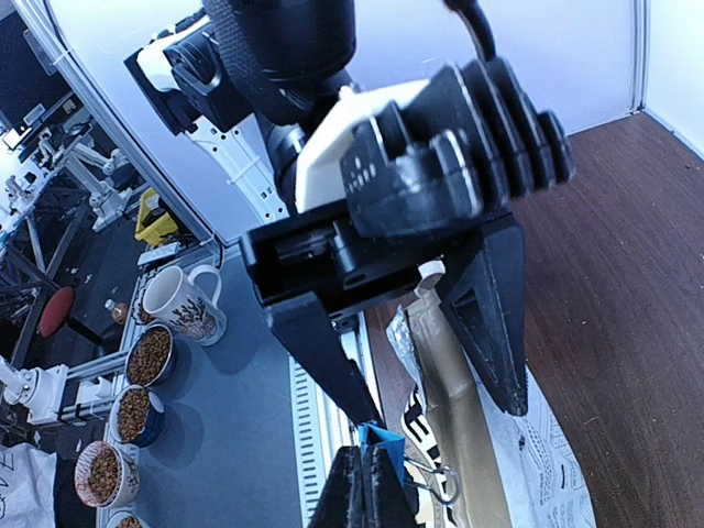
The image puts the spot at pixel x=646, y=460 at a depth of 29.0 centimetres.
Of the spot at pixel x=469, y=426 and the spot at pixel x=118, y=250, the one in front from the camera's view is the spot at pixel x=469, y=426.
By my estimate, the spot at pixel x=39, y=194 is 264.3 centimetres from the camera.
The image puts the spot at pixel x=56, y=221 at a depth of 309.6 centimetres.
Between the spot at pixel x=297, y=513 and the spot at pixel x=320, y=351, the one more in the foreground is the spot at pixel x=320, y=351.
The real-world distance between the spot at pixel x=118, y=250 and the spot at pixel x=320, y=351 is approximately 336.2 centimetres.
